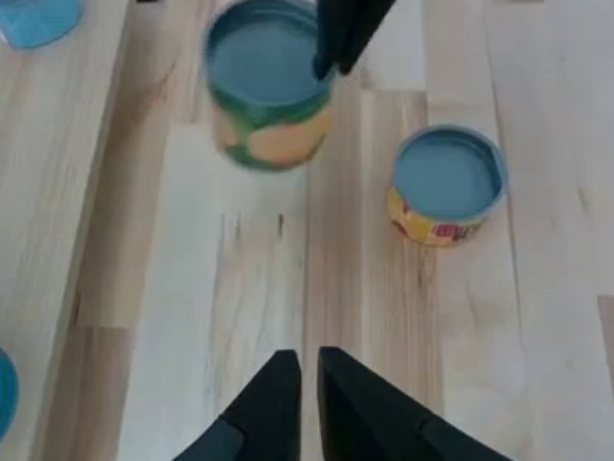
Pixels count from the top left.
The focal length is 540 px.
Width-wise, the shiny-topped can @ (448,175) comes in at 0.061 m.
Measured from the camera, the shiny-topped can @ (448,175) is 0.312 m away.
